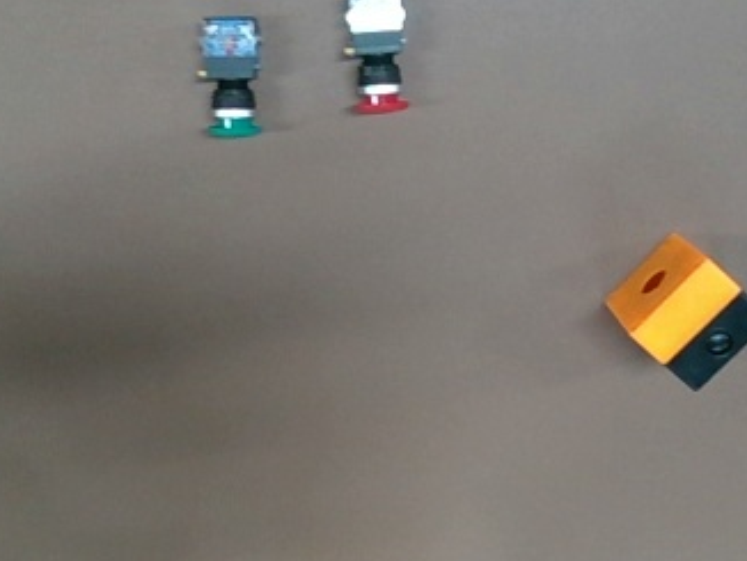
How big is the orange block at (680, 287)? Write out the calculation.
Actual size ≈ 7.2 cm
Edges: (632, 336), (710, 258)
Size in pixels = √((710 - 632)² + (336 - 258)²) = 110 px
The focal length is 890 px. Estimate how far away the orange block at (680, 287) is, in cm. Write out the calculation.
Depth = focal length · actual size / size in pixels = 890 · 7.2 / 110 = 58.3 cm
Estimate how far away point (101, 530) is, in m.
0.728
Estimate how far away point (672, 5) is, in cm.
59.9
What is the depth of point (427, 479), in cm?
71.3
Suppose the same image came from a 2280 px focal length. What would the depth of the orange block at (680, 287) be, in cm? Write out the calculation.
Depth = focal length · actual size / size in pixels = 2280 · 7.2 / 110 = 149.2 cm
